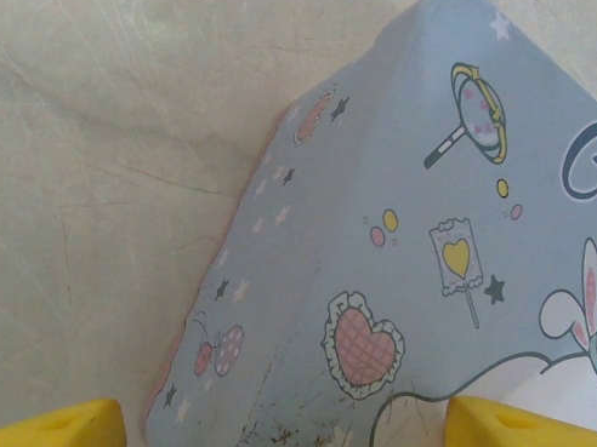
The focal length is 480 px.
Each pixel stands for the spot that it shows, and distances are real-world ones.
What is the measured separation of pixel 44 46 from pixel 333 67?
0.311 feet

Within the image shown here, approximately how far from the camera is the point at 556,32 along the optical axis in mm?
237

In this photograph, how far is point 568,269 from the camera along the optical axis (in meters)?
0.115

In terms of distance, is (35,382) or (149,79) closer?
(35,382)

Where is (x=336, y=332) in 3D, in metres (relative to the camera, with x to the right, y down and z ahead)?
(0.007, 0.020, 0.086)

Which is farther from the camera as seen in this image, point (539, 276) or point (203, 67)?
point (203, 67)

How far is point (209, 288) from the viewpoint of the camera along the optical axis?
0.138 metres

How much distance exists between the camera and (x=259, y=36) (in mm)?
163

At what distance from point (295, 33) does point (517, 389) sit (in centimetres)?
13.2

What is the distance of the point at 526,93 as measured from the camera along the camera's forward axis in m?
0.112

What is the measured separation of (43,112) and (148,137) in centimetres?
2.9

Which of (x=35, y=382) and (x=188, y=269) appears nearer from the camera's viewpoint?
(x=35, y=382)

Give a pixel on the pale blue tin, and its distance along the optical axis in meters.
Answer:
(407, 258), 0.094 meters

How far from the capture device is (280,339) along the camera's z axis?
0.084 m

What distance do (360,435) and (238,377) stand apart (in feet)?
0.084

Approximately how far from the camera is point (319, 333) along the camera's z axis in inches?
3.35

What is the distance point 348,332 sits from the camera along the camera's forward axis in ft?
0.287

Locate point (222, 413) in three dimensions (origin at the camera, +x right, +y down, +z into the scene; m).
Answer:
(-0.015, 0.037, 0.090)
